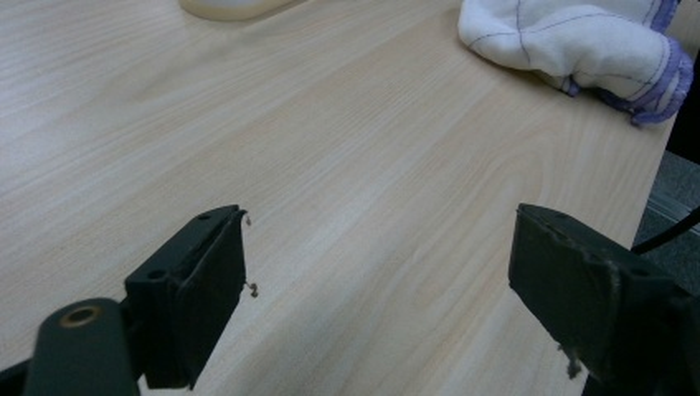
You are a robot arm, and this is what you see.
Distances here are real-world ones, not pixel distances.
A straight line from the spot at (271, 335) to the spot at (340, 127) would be 11.5cm long.
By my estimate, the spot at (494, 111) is 22.9cm from the camera.
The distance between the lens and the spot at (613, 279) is 6.3cm.
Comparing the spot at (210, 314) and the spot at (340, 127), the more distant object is the spot at (340, 127).
